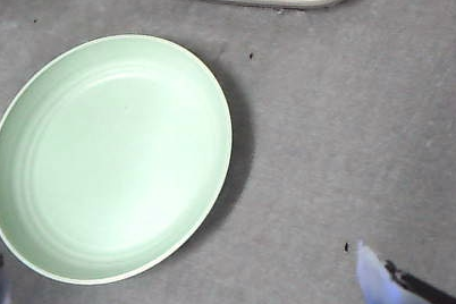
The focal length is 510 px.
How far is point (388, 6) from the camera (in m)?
0.381
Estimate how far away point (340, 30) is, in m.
0.386
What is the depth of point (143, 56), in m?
0.410
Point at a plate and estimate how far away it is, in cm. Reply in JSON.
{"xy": [109, 158], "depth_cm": 39.8}
